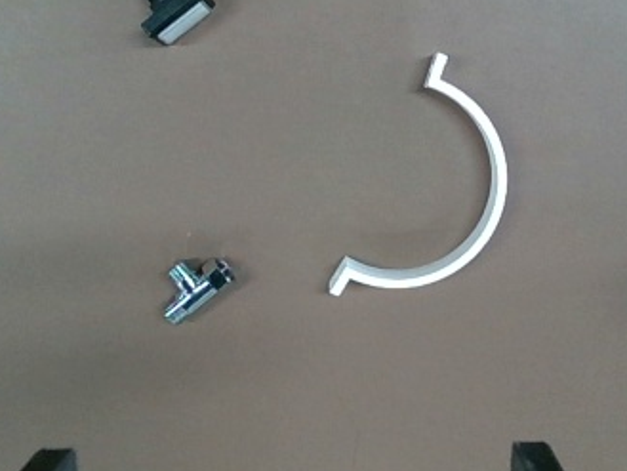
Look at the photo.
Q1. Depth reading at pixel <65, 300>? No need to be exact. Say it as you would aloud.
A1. Twenty-three inches.

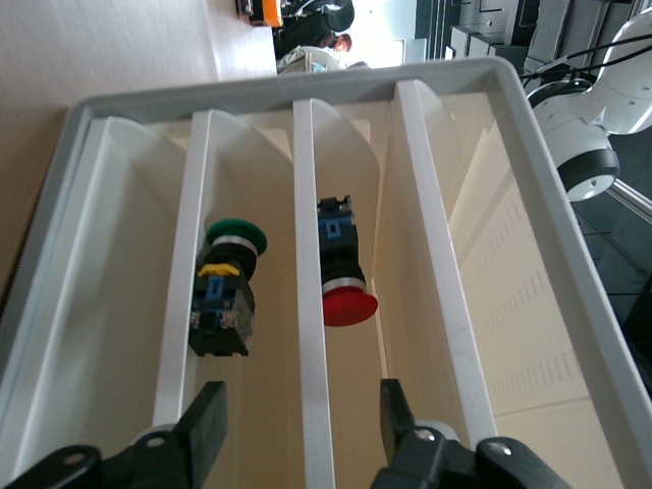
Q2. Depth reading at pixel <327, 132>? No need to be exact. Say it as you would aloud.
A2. Eleven inches.

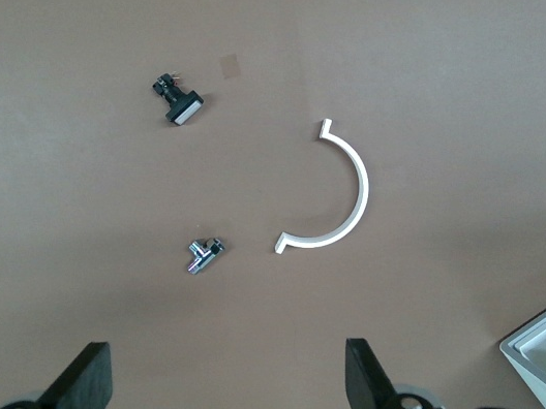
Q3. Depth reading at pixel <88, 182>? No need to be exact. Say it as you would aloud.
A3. Twenty-two inches.

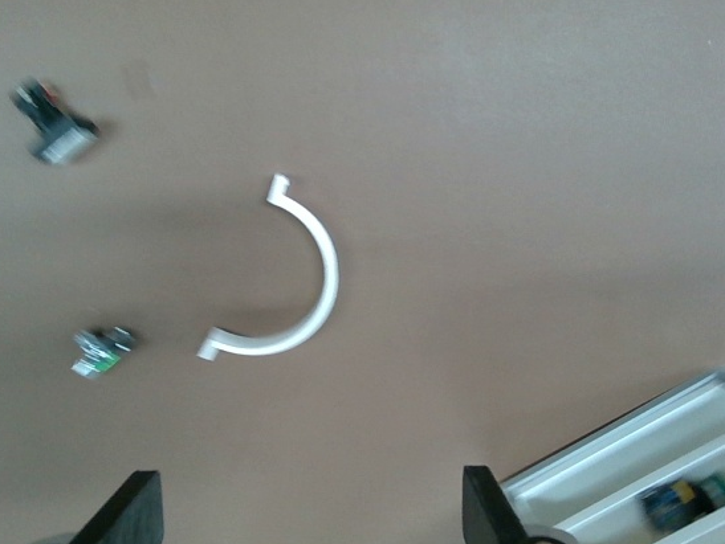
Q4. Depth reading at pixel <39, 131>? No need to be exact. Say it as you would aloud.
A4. Eighteen inches.

